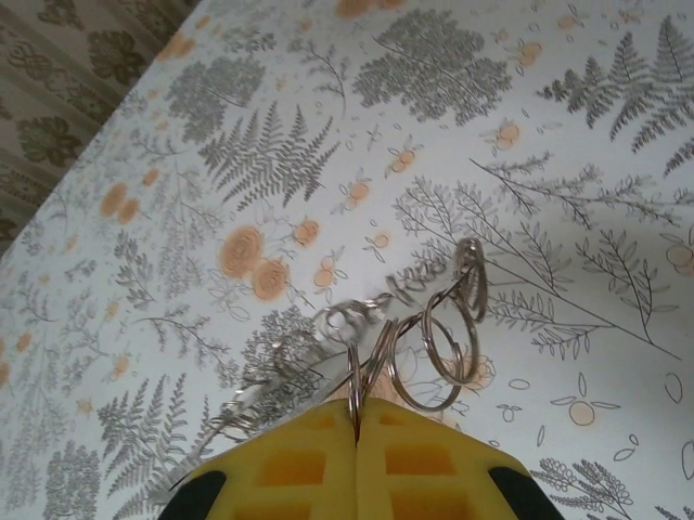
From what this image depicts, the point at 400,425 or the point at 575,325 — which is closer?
the point at 400,425

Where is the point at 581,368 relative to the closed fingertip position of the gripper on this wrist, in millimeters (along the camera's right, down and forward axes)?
(96, 10, 82)

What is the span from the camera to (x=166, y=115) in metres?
0.452

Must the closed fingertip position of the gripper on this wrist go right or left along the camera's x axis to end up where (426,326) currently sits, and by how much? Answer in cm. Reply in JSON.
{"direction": "right", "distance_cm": 3.6}

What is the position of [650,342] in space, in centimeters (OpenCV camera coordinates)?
(12.0, 3.3, 16.8)

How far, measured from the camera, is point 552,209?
0.208 m

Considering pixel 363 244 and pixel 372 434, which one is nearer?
pixel 372 434

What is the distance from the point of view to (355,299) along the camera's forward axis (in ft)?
0.799

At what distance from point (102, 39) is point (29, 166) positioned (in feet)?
0.625

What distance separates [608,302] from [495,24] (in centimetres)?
19.8

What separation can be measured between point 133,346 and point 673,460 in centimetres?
33.3

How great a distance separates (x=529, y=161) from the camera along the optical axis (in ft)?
0.736

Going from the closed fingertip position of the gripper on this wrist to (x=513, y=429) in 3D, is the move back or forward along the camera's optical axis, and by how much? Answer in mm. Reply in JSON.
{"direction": "forward", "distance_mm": 85}

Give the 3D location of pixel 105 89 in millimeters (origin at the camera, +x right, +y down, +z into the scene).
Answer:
(-329, -230, 565)

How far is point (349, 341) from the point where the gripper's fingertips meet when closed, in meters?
0.141

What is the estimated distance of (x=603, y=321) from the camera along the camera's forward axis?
17.8cm

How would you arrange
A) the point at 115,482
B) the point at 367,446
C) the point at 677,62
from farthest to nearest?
the point at 115,482, the point at 677,62, the point at 367,446

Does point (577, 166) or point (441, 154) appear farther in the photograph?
point (441, 154)

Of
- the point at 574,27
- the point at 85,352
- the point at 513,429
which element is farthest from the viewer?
the point at 85,352

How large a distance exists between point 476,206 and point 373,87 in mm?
135

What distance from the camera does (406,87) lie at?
291mm

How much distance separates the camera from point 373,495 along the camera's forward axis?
0.188 feet

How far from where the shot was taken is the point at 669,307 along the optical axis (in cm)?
16.9

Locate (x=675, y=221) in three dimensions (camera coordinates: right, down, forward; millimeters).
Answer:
(140, -16, 180)

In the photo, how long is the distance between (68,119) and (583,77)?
0.601 meters

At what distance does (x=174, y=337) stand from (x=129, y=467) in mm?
88

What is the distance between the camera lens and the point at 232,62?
0.427 meters
